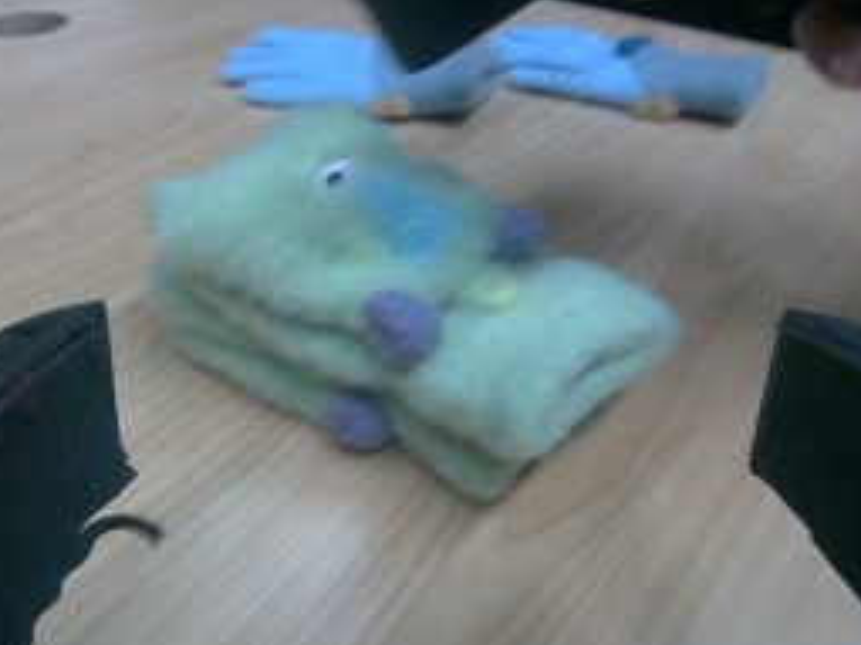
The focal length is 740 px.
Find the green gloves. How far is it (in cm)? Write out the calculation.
Pixel: (396, 298)
Opposite edges: (183, 180), (584, 417)
Size in pixels = sqrt((584 - 183)**2 + (417 - 180)**2) = 466 px
Real size ~ 10.5 cm
Distance from the camera = focal length * real size / size in pixels = 740 * 10.5 / 466 = 16.7 cm
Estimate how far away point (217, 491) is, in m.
0.159
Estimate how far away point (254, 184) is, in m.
0.167
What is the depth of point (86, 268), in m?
0.224
